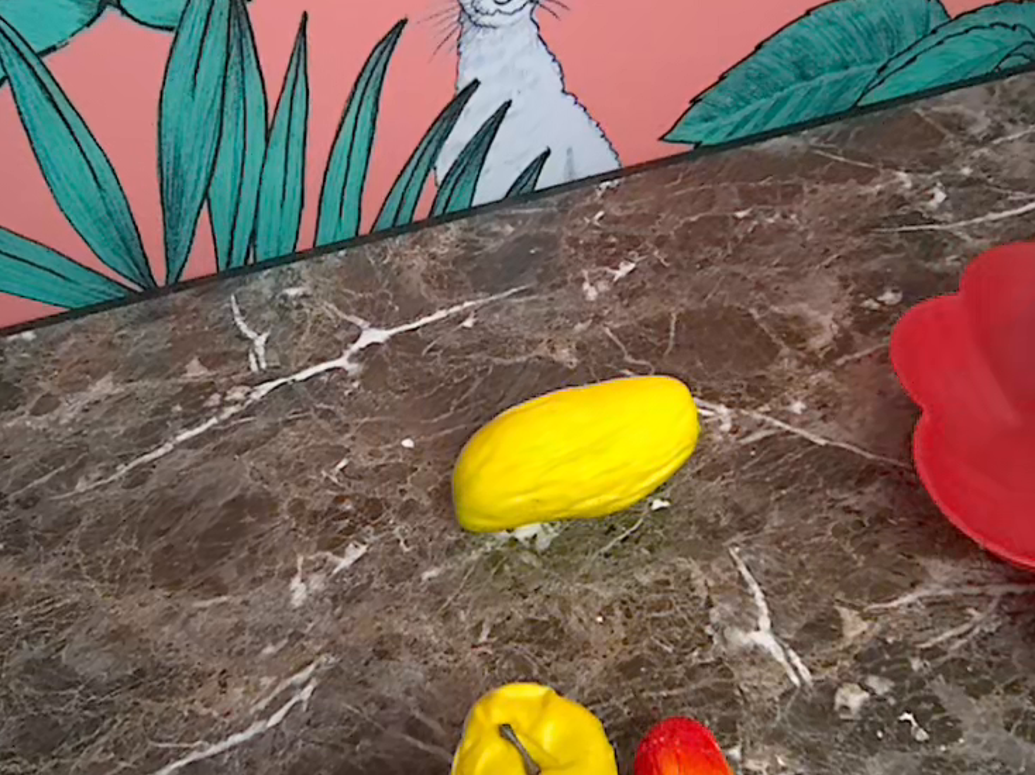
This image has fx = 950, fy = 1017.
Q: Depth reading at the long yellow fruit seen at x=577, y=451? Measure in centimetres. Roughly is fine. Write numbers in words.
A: Forty-four centimetres.
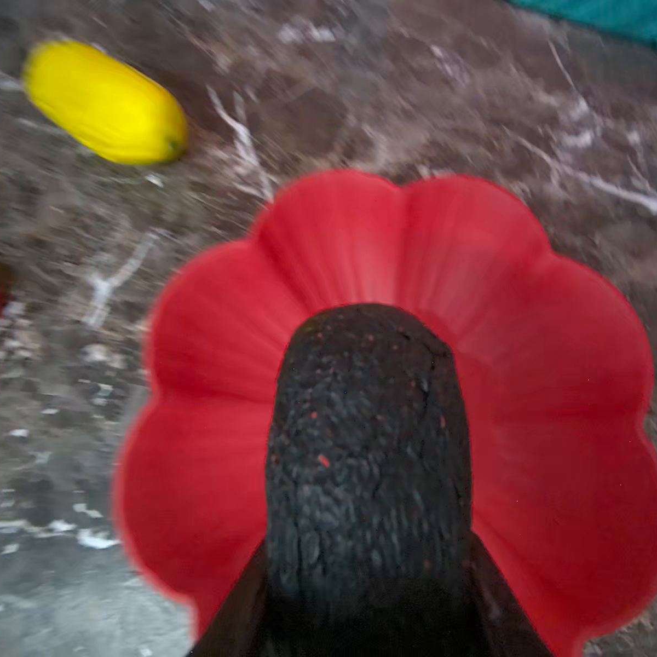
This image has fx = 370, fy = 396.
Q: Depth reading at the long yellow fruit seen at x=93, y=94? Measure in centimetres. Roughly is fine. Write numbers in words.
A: Twenty-three centimetres.
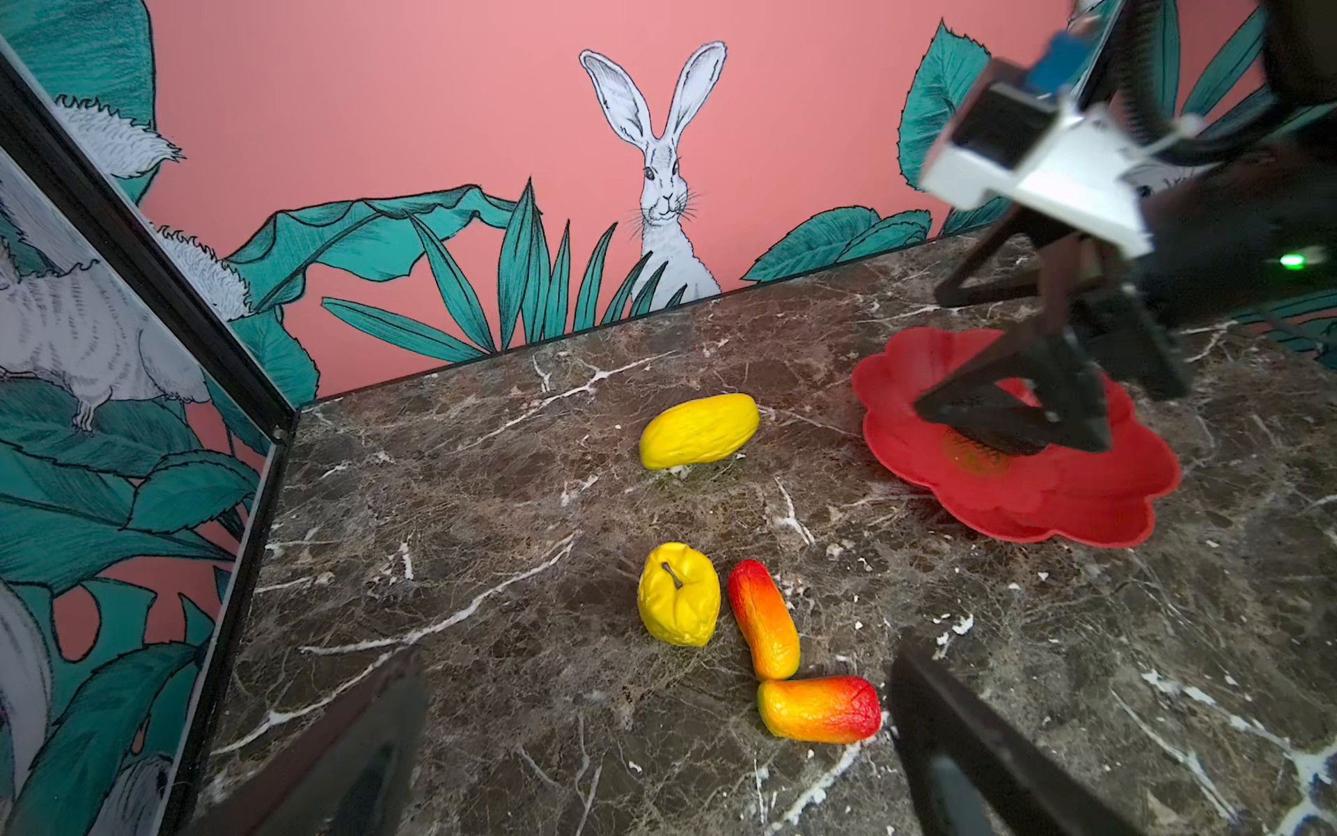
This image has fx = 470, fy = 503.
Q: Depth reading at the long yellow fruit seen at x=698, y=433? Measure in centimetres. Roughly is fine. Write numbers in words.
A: Forty-five centimetres.
